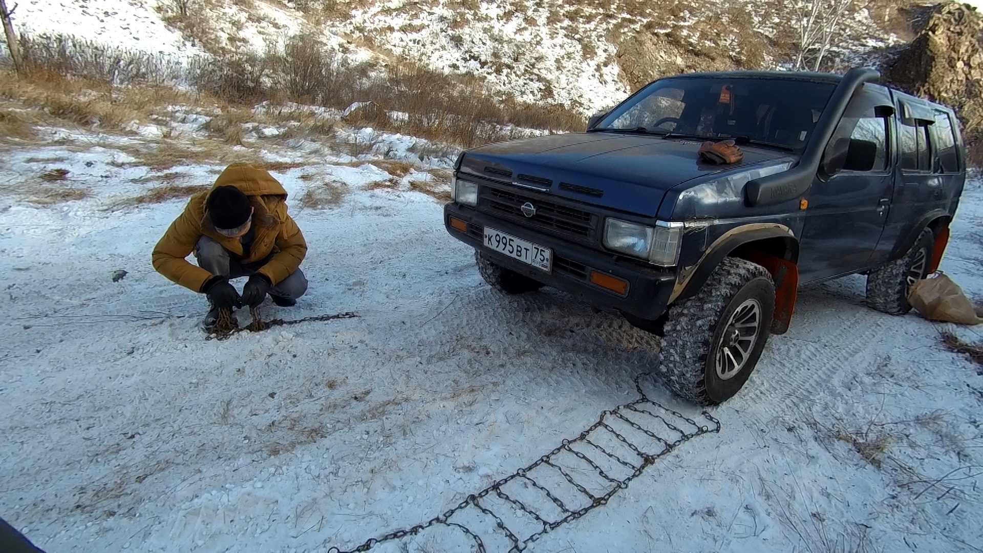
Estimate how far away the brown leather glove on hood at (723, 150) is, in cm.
274.8
